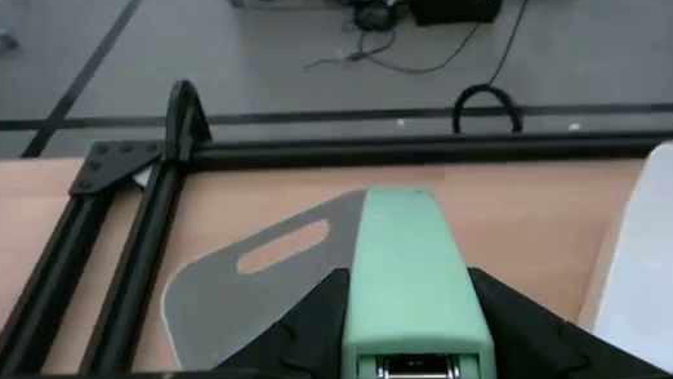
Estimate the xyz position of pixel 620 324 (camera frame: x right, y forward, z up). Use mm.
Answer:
(157, 214, -74)

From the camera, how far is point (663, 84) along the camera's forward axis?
6.228 feet

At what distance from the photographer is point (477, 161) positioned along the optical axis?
37.1 cm

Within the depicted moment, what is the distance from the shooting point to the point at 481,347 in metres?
0.07

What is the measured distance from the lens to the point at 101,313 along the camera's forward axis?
10.42 inches

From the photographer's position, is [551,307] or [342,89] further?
[342,89]

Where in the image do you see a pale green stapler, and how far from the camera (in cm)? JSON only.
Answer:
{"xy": [413, 284], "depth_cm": 9.0}

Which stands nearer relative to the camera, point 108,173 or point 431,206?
point 431,206

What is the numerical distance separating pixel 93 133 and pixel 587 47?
7.851 feet

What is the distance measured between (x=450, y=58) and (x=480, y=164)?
73.27 inches

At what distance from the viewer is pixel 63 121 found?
1843 millimetres

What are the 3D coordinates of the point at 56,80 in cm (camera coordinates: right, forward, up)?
(-129.6, 204.3, 50.3)

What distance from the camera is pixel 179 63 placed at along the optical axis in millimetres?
2105

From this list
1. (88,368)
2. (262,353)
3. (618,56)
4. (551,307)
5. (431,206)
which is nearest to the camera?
(262,353)

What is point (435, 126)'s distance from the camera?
1.72 m

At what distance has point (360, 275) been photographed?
0.10 m

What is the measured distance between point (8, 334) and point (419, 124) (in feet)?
5.31

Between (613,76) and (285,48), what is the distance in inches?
63.72

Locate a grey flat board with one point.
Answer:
[257, 281]
